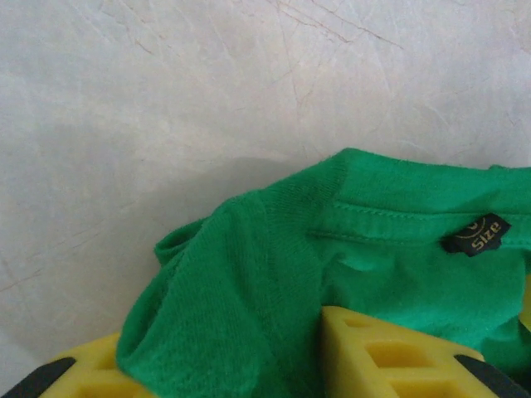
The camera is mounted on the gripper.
### To slide the dark size label near (x=479, y=236) to the horizontal centre of the photo, which way should it move, right or left?
left

### Does the dark size label near (x=479, y=236) fall inside the left half of the frame?
no

